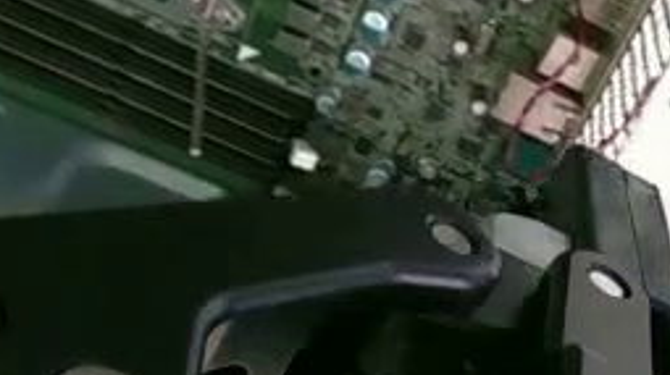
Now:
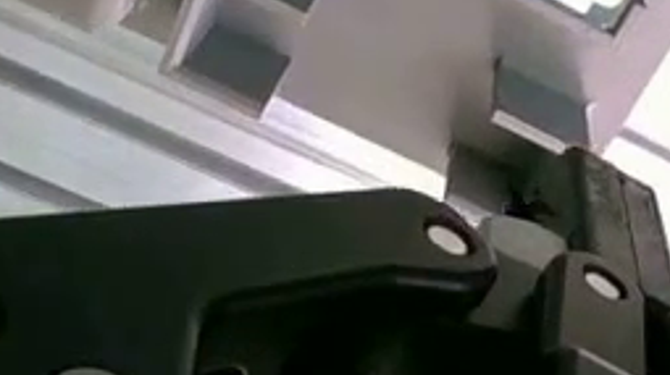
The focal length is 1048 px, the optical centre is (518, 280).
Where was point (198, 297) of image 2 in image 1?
on the gripper
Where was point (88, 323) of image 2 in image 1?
on the gripper
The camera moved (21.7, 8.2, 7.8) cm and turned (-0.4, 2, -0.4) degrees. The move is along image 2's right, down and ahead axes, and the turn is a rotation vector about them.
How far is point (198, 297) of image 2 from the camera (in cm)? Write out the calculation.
In image 1: it moves with the camera, so can't triangulate
Depth ~ 8.7 cm
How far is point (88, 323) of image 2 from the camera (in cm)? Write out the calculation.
In image 1: it moves with the camera, so can't triangulate
Depth ~ 7.9 cm
